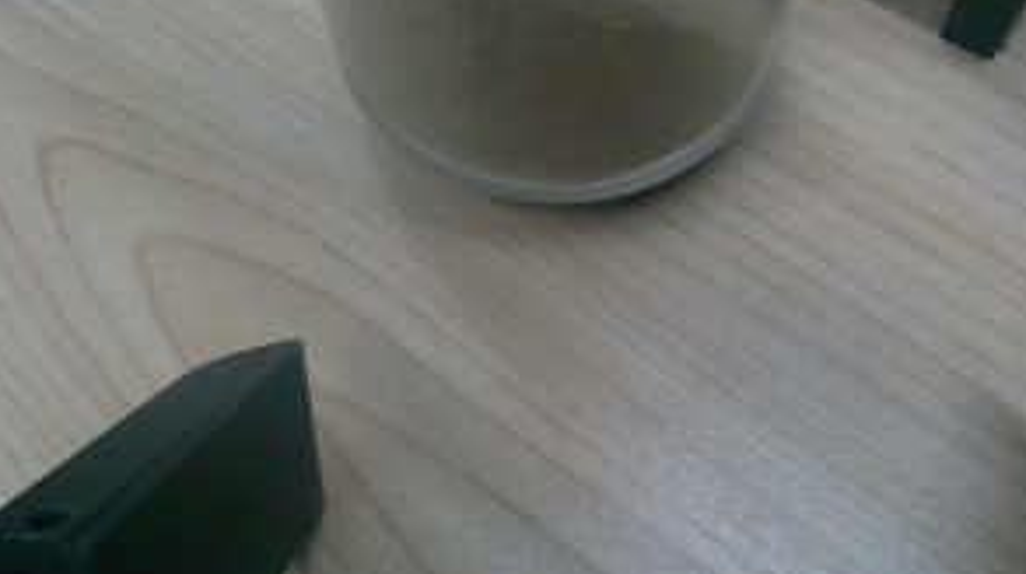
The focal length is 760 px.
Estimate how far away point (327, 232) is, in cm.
8.9
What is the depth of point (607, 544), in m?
0.074
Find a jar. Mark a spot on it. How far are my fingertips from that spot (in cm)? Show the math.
Where the fingertips would meet: pixel (675, 362), depth ≈ 11.2 cm
Jar: pixel (551, 43), depth ≈ 6.4 cm
Ahead = object depth - fingertip depth = 6.4 - 11.2 = -4.8 cm
Right of the fingertips ≈ -1.4 cm
Down from the fingertips ≈ -3.0 cm
Total distance = √(ahead² + right² + down²) = √((-4.8)² + (-1.4)² + (-3.0)²) = 5.8 cm
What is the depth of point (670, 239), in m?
0.089
